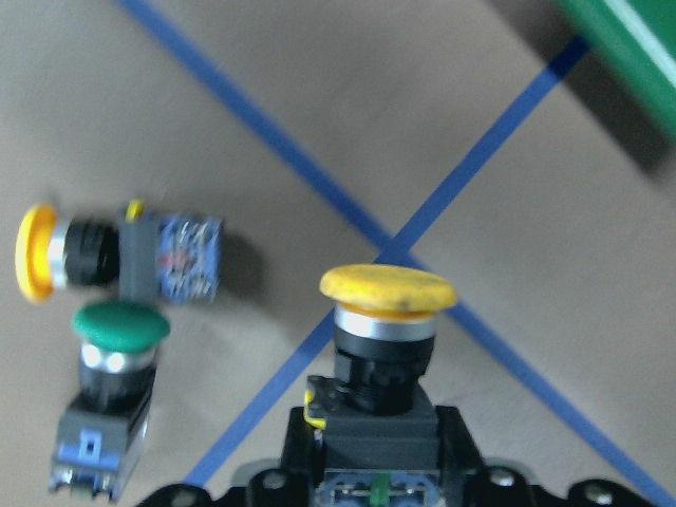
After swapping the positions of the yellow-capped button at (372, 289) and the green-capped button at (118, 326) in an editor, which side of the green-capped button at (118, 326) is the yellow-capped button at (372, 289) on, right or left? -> left
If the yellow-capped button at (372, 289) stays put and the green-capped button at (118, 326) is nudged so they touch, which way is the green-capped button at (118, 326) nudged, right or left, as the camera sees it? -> right
